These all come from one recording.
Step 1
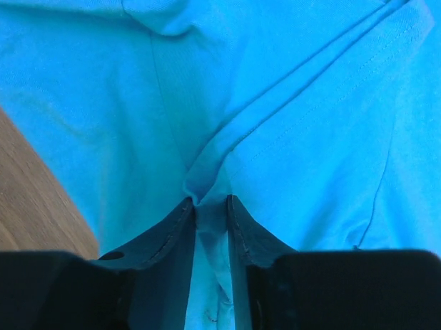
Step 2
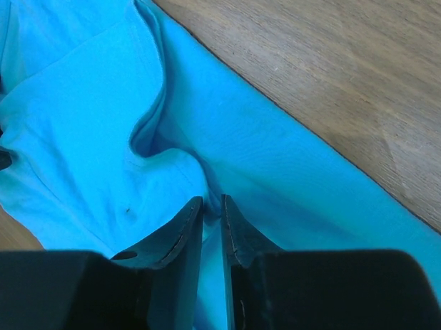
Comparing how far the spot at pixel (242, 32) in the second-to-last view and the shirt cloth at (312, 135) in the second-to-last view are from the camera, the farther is the shirt cloth at (312, 135) in the second-to-last view.
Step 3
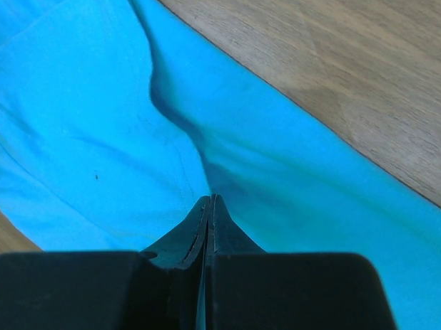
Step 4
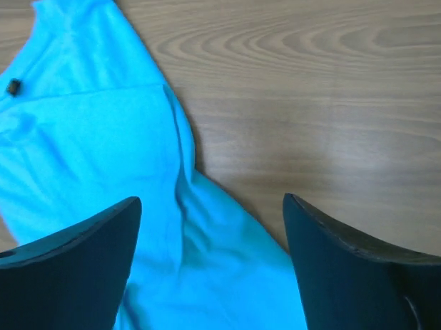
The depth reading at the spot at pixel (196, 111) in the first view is 14 cm.
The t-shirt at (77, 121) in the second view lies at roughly 20 cm from the camera.
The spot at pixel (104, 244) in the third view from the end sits 21 cm from the camera.
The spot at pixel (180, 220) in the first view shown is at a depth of 11 cm.
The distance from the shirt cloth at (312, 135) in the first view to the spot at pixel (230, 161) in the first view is 5 cm.
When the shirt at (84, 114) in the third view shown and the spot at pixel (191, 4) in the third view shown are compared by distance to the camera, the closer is the spot at pixel (191, 4) in the third view shown.
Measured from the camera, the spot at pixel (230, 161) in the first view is 15 cm away.
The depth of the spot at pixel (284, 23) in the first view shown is 13 cm.
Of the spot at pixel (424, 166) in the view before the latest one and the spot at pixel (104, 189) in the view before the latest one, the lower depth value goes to the spot at pixel (424, 166) in the view before the latest one.
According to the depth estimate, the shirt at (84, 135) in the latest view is 26 cm from the camera.
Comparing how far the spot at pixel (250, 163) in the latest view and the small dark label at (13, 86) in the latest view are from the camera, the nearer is the spot at pixel (250, 163) in the latest view.
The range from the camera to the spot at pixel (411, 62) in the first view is 16 cm.
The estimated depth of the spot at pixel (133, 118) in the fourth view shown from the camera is 25 cm.
